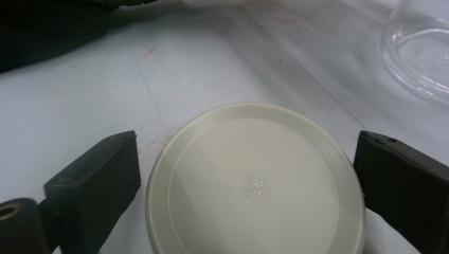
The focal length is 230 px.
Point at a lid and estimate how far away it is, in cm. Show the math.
Position in the image: (253, 191)
Edge pixels: (149, 178), (356, 178)
Size in pixels = 356 - 149 = 207 px
Physical size ~ 7.1 cm
Depth = focal length * physical size / size in pixels = 230 * 7.1 / 207 = 7.9 cm
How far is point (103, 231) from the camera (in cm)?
6.7
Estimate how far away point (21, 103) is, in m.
0.14
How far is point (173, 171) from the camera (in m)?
0.09
